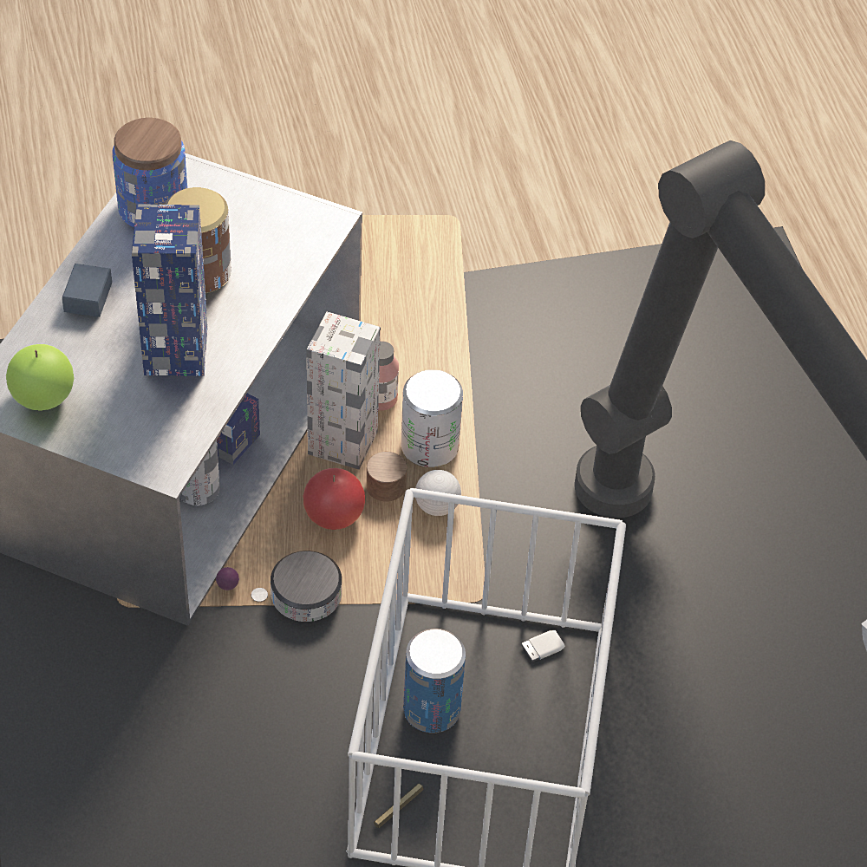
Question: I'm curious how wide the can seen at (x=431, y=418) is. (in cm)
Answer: 7 centimetres

